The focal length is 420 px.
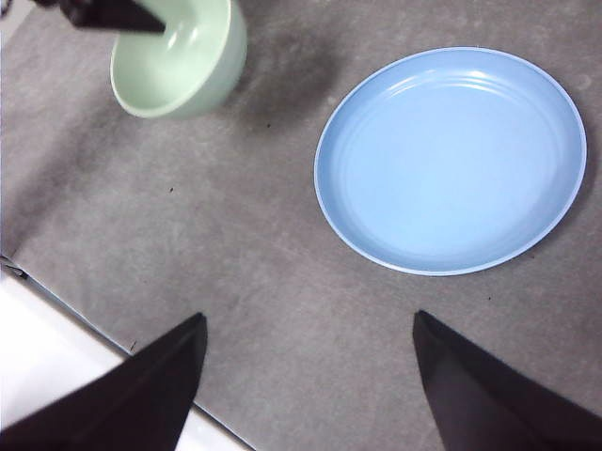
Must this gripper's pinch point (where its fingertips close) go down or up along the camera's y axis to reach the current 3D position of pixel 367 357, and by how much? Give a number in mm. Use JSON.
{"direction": "down", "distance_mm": 70}

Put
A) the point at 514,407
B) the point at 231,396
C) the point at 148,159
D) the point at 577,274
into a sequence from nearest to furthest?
the point at 514,407, the point at 577,274, the point at 231,396, the point at 148,159

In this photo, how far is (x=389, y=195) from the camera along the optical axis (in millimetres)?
354

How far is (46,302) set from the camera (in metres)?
0.449

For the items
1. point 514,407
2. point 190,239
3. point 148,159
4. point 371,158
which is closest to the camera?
point 514,407

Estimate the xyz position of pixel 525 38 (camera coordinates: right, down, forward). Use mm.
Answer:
(190, -163, 373)

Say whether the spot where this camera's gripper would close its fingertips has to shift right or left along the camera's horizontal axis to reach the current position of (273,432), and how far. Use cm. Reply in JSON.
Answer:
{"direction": "left", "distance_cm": 2.7}

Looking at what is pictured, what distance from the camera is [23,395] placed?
0.413m

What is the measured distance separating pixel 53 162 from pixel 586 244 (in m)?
0.574

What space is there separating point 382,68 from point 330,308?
0.784ft

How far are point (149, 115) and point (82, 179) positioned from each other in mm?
205

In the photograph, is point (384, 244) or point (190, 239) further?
point (190, 239)

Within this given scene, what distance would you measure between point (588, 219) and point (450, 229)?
0.092m

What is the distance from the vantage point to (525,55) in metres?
0.367

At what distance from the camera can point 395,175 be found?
360mm

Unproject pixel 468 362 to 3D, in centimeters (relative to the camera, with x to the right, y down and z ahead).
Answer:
(3.4, 2.9, 9.0)

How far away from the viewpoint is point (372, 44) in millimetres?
431

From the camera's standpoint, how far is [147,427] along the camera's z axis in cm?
8.7

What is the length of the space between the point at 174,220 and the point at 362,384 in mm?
245

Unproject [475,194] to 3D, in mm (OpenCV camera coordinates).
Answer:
(130, -23, 330)

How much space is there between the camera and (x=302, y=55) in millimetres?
457

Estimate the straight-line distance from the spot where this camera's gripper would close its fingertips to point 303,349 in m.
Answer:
0.222

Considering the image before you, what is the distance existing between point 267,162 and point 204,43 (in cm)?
12.3

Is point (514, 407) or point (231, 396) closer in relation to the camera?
point (514, 407)

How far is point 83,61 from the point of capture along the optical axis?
1.965ft

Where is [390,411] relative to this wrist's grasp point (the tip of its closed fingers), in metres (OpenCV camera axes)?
(0.056, 0.101, 0.173)

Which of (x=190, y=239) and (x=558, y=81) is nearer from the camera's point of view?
(x=558, y=81)
